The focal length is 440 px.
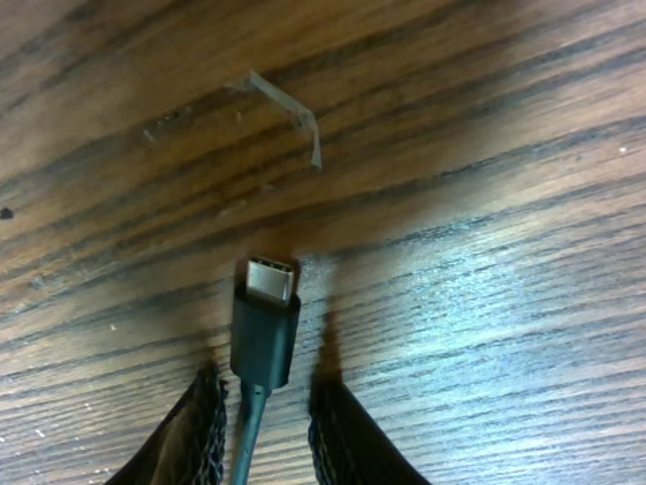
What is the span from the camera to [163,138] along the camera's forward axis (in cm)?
6.6

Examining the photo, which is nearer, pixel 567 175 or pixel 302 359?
pixel 567 175

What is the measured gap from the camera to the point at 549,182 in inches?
2.82

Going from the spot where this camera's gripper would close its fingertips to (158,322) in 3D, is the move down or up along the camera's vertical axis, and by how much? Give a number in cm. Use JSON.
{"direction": "up", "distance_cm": 1.8}

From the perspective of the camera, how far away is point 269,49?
60 mm

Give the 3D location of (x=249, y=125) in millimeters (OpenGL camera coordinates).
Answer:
(-11, 18, -65)

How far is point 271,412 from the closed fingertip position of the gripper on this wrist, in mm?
9

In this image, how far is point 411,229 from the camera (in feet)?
0.248

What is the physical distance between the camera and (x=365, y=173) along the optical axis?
7.0 centimetres

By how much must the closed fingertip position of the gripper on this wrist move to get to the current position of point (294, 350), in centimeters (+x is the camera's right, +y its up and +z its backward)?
(0.3, 1.2, 0.4)

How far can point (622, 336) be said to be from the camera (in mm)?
89

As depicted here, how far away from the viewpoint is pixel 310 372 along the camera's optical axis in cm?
9.4

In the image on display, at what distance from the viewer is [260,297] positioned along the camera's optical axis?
79 millimetres

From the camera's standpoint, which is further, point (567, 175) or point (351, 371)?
point (351, 371)

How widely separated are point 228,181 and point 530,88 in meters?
0.046

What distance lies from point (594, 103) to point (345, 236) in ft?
0.134

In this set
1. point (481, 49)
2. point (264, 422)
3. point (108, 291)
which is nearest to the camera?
point (481, 49)

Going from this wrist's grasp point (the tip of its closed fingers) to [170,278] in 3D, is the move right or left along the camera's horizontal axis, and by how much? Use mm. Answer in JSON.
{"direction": "left", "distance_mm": 19}

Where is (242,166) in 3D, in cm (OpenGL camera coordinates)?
(-1.3, 1.2, -6.9)

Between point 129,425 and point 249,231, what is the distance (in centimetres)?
6.6

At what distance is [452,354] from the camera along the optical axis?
91 mm

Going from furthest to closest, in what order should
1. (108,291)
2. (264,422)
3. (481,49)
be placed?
(264,422) > (108,291) > (481,49)

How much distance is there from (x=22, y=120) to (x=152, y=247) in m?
0.029

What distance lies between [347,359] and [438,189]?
0.133ft

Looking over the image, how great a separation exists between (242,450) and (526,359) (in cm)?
6.5

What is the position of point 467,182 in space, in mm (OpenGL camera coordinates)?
(23, 9, -71)

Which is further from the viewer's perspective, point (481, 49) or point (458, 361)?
point (458, 361)
